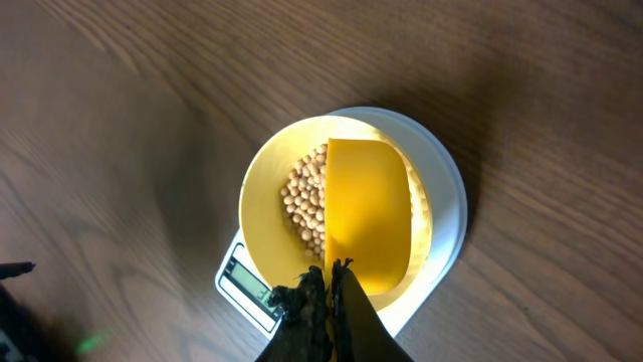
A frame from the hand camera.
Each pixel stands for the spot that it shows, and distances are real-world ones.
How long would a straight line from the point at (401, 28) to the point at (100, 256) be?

16.0 in

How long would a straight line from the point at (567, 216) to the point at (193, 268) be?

12.7 in

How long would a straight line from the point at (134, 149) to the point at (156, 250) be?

4.5 in

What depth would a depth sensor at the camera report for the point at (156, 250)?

13.8 in

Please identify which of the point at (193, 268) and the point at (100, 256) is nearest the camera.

the point at (193, 268)

